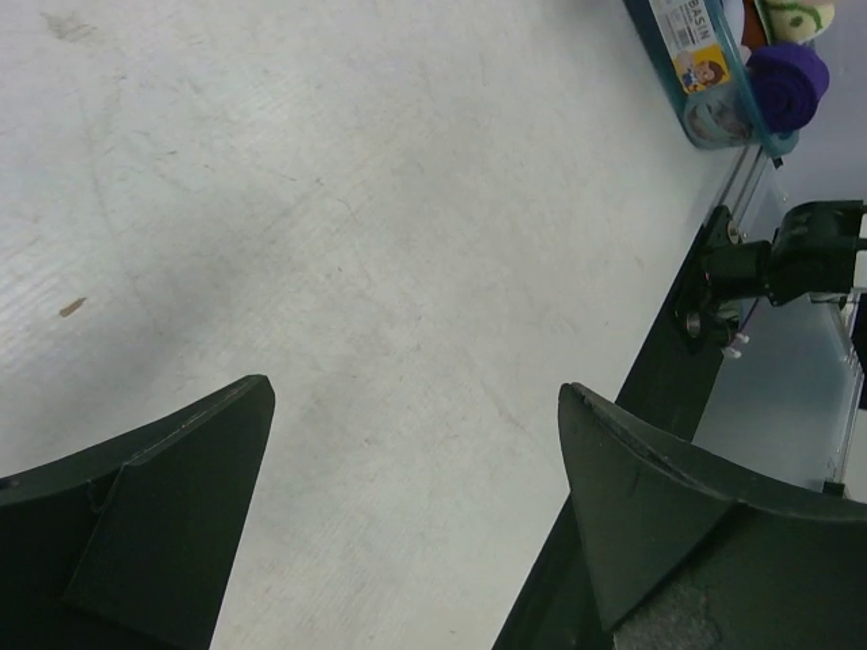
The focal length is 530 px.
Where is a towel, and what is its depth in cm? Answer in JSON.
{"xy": [790, 77], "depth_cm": 51.3}
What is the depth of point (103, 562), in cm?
7.6
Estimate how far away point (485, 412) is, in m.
0.39
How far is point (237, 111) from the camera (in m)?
0.29
